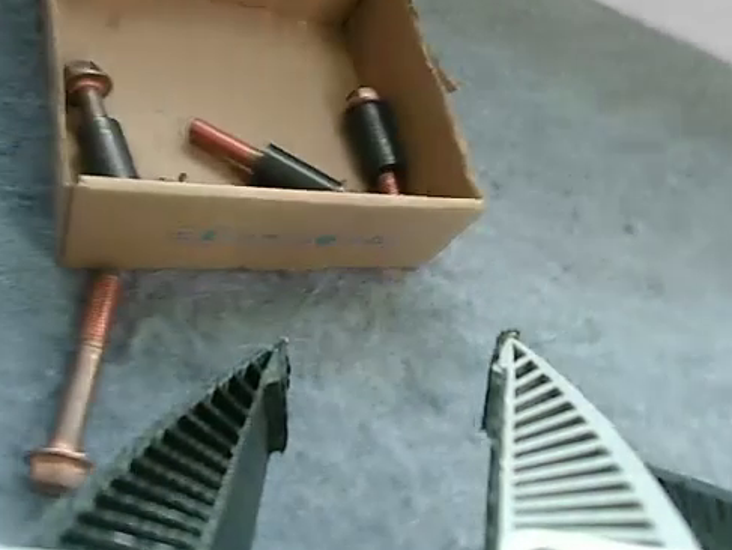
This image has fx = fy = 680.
nearer item, the spot at 586,84 vs the bolt at 83,379 ... the bolt at 83,379
sensor-to-cardboard box at 257,236 distance ... 23.9 cm
the cardboard box at 257,236–the bolt at 83,379 distance ... 7.4 cm
Euclidean the spot at 313,410–the spot at 677,395 ... 19.1 cm
camera-to-spot at 674,233 distance ... 40.4 cm
